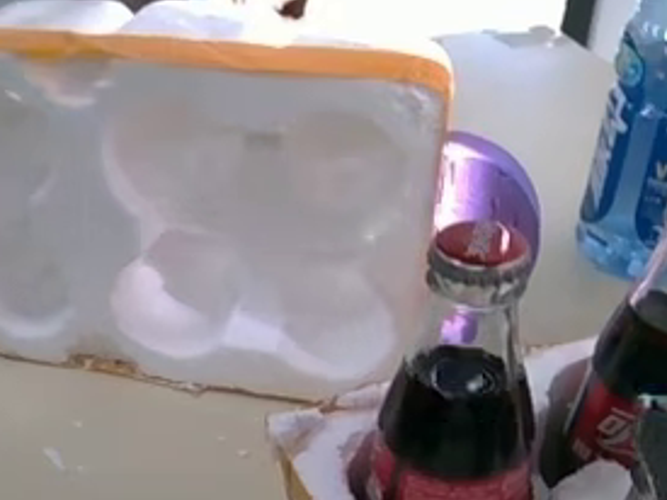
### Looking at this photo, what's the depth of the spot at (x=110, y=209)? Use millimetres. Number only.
459

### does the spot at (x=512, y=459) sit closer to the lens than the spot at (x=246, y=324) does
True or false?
true

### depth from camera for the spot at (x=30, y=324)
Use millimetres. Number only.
497

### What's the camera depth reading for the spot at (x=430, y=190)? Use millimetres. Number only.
445

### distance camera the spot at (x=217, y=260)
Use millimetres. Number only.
471

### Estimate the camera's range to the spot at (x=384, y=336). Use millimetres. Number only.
484

